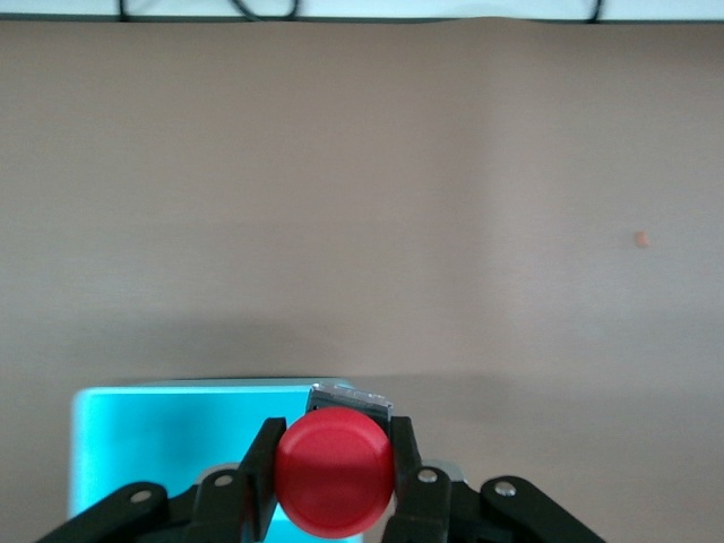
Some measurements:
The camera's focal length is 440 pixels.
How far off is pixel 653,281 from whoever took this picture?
29.6 centimeters.
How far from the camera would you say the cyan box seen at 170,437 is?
29.0 centimeters.
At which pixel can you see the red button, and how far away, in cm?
337,474, 12.8 centimeters
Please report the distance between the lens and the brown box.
Not in view.
